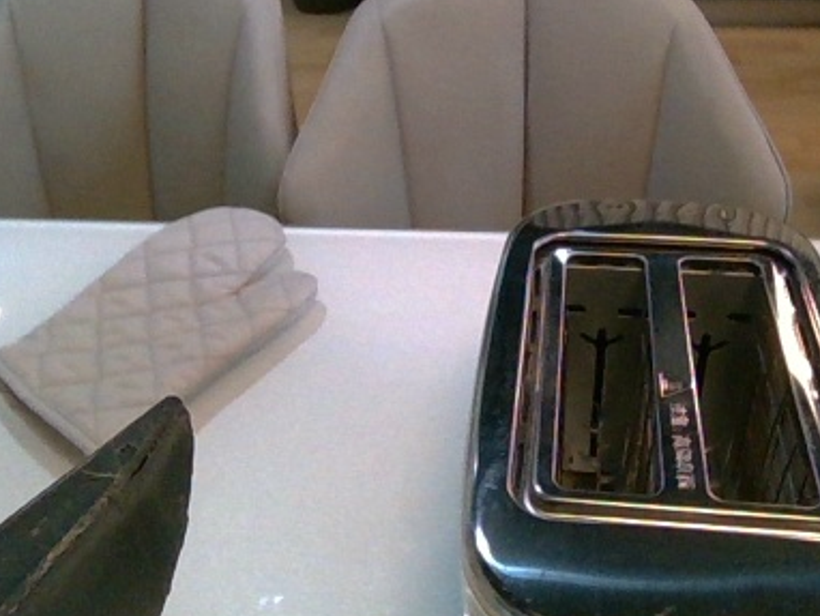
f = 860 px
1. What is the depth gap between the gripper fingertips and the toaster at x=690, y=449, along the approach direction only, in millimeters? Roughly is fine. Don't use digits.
one hundred fifty millimetres
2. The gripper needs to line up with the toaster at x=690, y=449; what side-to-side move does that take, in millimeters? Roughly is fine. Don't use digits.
sixty-nine millimetres right
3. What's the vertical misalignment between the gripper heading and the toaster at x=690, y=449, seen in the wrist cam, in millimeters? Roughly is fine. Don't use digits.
one hundred forty-six millimetres down
